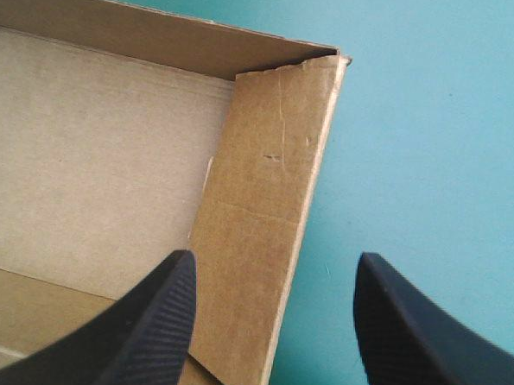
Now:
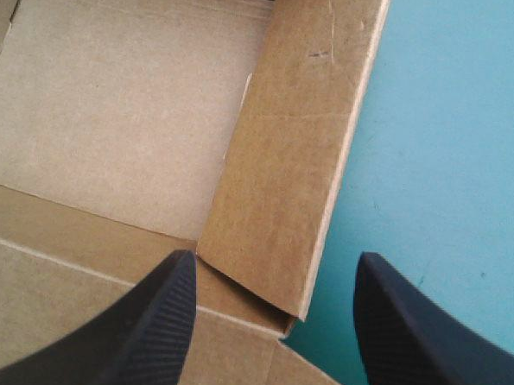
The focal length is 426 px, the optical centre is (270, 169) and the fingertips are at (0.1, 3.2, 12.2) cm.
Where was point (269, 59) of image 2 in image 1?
[228, 147]
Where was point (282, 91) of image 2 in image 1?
[240, 183]
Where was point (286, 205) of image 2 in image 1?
[245, 298]
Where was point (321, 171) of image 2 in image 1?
[274, 273]
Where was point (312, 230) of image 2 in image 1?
[267, 328]
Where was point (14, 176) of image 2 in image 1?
out of view
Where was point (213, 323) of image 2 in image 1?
out of view
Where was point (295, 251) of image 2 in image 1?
[253, 345]
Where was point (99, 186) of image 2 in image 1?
[65, 258]
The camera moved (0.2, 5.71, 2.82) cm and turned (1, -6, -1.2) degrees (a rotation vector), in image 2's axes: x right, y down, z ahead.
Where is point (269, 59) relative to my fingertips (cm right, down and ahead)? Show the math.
Same point in image 1: (228, 147)
Lens distortion: small
With the camera's turn undone = (228, 147) rotated by (-1, 6, 1.2) degrees = (273, 154)
Disparity in y = 154 − 59 = 95 px
Pixels from centre = 154 − 169 = -15 px
Depth = (focal length × move down − pixels from centre × move ahead) ÷ disparity = (426 × 5.71 − (-15) × 2.82) ÷ 95 = (2432.46 − (-42.3)) ÷ 95 = 2474.76 ÷ 95 = 26.1 cm
Right of the camera = (x − centre x) × depth ÷ focal length = (269 − 270) × 26.1 ÷ 426 = -0.1 cm
Down from the camera = (y − centre y) × depth ÷ focal length = (59 − 169) × 26.1 ÷ 426 = -6.7 cm
From the fingertips = (right, down, depth) − fingertips = (-0.1, -6.7, 26.1) − (0.1, 3.2, 12.2) = (-0.2, -9.9, 13.9) cm
Between the fingers? no
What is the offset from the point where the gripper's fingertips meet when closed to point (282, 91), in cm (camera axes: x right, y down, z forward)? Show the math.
Same point in image 1: (240, 183)
Lens distortion: small
With the camera's turn undone = (240, 183) rotated by (-1, 6, 1.2) degrees = (284, 190)
Disparity in y = 190 − 91 = 99 px
Pixels from centre = 190 − 169 = 21 px
Depth = (focal length × move down − pixels from centre × move ahead) ÷ disparity = (426 × 5.71 − 21 × 2.82) ÷ 99 = (2432.46 − 59.22) ÷ 99 = 2373.24 ÷ 99 = 24.0 cm
Right of the camera = (x − centre x) × depth ÷ focal length = (282 − 270) × 24.0 ÷ 426 = 0.7 cm
Down from the camera = (y − centre y) × depth ÷ focal length = (91 − 169) × 24.0 ÷ 426 = -4.4 cm
From the fingertips = (right, down, depth) − fingertips = (0.7, -4.4, 24.0) − (0.1, 3.2, 12.2) = (0.6, -7.6, 11.8) cm
Between the fingers? no
